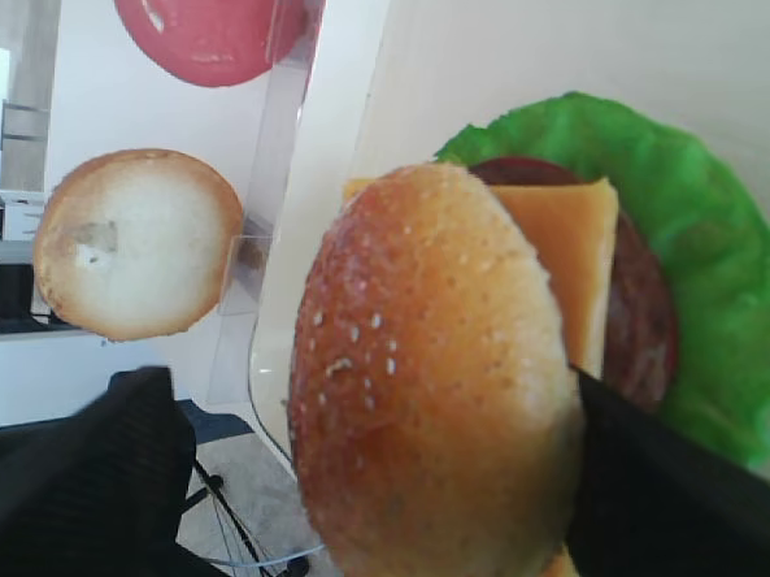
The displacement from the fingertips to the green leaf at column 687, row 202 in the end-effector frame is 7 centimeters to the right, 3 centimeters up and 3 centimeters forward.
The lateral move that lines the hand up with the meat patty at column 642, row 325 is 6 centimeters to the right.
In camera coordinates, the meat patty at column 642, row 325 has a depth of 13 centimeters.
